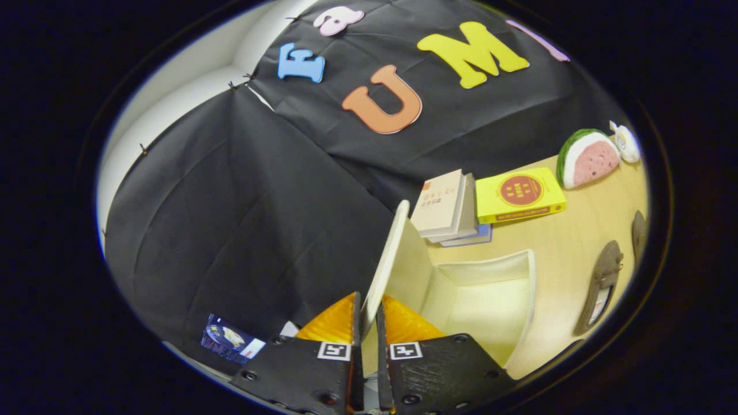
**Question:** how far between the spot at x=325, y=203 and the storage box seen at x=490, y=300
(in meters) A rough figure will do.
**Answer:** 0.86 m.

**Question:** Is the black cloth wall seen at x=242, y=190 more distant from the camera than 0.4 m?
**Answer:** Yes.

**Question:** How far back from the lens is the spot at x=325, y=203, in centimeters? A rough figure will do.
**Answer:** 94 cm.

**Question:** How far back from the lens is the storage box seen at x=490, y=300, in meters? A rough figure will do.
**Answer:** 0.31 m.

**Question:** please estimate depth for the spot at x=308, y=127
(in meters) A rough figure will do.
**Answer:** 0.88 m.

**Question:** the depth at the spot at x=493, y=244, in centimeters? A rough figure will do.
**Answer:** 45 cm.

